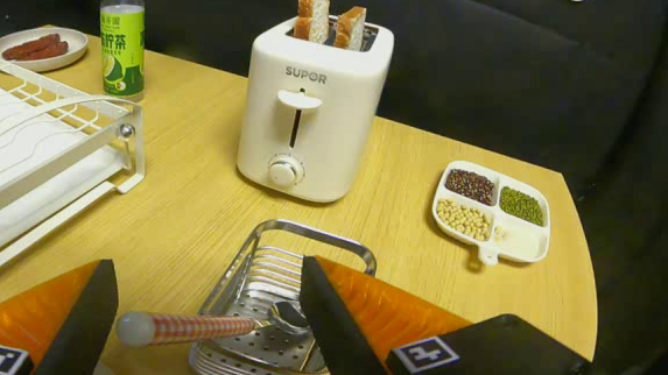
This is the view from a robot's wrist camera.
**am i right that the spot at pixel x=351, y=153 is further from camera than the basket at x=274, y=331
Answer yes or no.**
yes

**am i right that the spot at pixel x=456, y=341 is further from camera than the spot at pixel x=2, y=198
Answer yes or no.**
no

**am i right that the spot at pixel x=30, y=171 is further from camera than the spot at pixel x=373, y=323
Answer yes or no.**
yes

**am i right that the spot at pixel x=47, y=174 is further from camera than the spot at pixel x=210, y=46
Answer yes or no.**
no

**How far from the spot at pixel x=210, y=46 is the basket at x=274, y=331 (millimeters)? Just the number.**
617

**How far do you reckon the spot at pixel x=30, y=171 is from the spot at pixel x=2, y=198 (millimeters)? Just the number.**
32

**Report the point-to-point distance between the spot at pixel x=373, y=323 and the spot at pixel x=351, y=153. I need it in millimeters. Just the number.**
263

